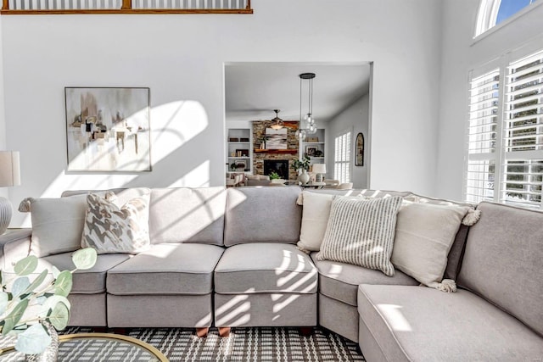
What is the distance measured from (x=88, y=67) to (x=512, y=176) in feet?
14.2

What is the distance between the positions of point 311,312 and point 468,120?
2449 mm

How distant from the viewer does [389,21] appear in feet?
11.3

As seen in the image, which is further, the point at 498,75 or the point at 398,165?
the point at 398,165

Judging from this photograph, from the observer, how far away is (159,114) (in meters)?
3.48

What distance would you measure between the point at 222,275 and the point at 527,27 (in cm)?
276

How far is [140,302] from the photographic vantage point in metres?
1.81

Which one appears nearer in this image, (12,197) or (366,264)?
(366,264)

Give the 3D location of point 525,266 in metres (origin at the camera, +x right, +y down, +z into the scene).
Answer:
(1.04, 0.35, 1.22)

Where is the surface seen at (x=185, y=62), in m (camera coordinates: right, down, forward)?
(-0.99, -1.37, 3.46)

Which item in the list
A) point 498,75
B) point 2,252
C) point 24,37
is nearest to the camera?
point 2,252

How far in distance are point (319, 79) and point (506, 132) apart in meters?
3.62

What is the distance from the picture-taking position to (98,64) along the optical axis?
343 centimetres

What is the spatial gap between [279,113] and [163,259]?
7.67 m

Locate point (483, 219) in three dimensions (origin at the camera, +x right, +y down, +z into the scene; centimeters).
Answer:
(109, 20, 155)

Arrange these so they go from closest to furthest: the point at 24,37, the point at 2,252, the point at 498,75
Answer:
the point at 2,252 < the point at 498,75 < the point at 24,37

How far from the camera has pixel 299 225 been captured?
2340 mm

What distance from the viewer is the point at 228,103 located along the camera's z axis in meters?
7.45

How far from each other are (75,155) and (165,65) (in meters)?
1.47

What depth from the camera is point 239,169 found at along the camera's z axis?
1061 centimetres

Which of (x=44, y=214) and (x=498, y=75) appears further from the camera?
(x=498, y=75)

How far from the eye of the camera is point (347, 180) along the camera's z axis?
28.0 ft

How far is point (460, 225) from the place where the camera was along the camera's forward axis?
1.64 m
